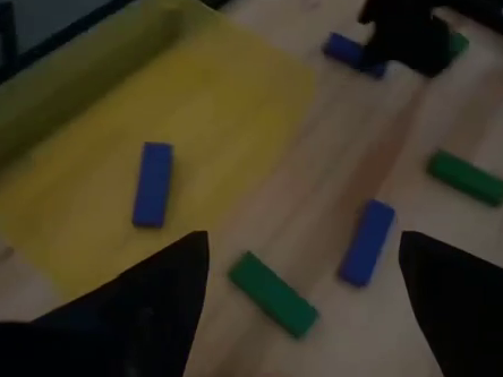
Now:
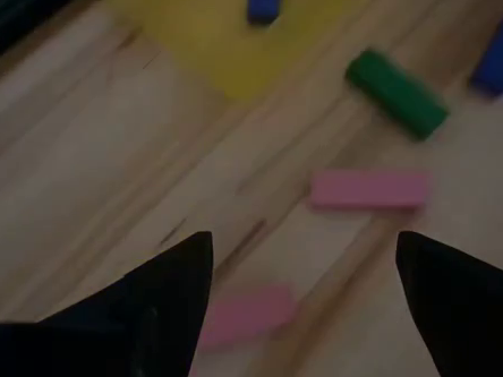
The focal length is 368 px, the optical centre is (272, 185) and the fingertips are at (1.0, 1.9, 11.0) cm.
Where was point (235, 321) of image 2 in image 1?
out of view
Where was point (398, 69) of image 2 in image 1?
[273, 273]
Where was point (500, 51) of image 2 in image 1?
[359, 248]
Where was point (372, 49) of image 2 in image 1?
[251, 252]
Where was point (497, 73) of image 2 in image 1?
[359, 268]
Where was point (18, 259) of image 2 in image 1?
out of view
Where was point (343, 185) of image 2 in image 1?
out of view
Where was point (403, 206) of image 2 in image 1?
out of view
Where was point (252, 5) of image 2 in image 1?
[136, 213]
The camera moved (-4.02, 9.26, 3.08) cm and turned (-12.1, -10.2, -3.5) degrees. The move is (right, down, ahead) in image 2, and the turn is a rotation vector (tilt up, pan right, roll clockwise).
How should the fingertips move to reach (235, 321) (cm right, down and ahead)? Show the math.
In image 1: out of view, so can't triangulate
Estimated depth ≈ 23.4 cm
Right of the camera = (x − centre x) × depth ÷ focal length = (235 − 272) × 23.4 ÷ 368 = -2.4 cm
Down from the camera = (y − centre y) × depth ÷ focal length = (321 − 185) × 23.4 ÷ 368 = 8.6 cm
Offset = (right, down, depth) − fingertips = (-2.4, 8.6, 23.4) − (1.0, 1.9, 11.0) = (-3.4, 6.7, 12.4) cm
Between the fingers? no
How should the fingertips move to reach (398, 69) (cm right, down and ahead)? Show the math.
In image 1: (273, 273)
Lens distortion: small
Corrected for the turn = (273, 273) rotated by (12.1, 10.2, 3.5) degrees = (336, 196)
Disparity in y = 196 − 69 = 127 px
Pixels from centre = 196 − 185 = 11 px
Depth = (focal length × move down − pixels from centre × move ahead) ÷ disparity = (368 × 9.26 − 11 × 3.08) ÷ 127 = (3407.68 − 33.88) ÷ 127 = 3373.8 ÷ 127 = 26.6 cm
Right of the camera = (x − centre x) × depth ÷ focal length = (398 − 272) × 26.6 ÷ 368 = 9.1 cm
Down from the camera = (y − centre y) × depth ÷ focal length = (69 − 185) × 26.6 ÷ 368 = -8.4 cm
Offset = (right, down, depth) − fingertips = (9.1, -8.4, 26.6) − (1.0, 1.9, 11.0) = (8.1, -10.3, 15.6) cm
Between the fingers? no
